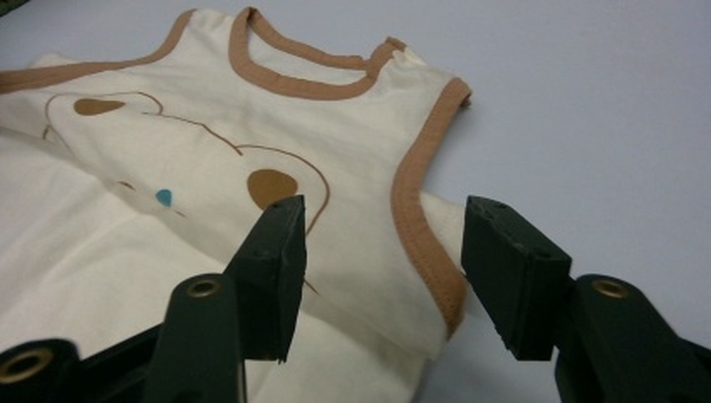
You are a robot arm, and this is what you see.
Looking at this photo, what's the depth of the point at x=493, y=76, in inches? About 8.4in.
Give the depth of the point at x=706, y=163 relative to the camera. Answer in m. About 0.172m.
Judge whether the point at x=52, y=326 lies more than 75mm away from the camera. Yes.
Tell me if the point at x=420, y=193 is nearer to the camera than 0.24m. Yes.
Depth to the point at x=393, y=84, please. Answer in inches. About 8.3in.
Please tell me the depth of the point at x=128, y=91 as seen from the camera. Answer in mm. About 208mm.
